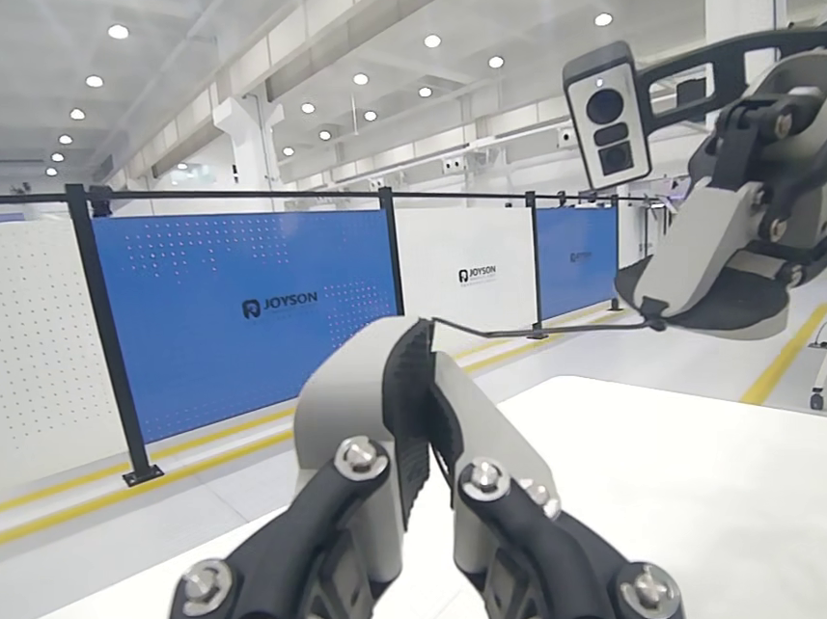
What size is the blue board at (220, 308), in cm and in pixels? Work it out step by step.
True size ≈ 135.2 cm
Edges: (119, 331), (391, 272)
Size in pixels = √((391 - 119)² + (331 - 272)²) = 278 px
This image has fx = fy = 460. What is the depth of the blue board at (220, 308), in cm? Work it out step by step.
Depth = focal length × true size / size in pixels = 460 × 135.2 / 278 = 223.7 cm
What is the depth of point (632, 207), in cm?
407.2
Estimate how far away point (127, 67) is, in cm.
481.0
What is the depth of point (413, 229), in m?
2.73
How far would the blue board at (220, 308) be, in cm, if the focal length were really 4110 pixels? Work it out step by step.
Depth = focal length × true size / size in pixels = 4110 × 135.2 / 278 = 1998.8 cm
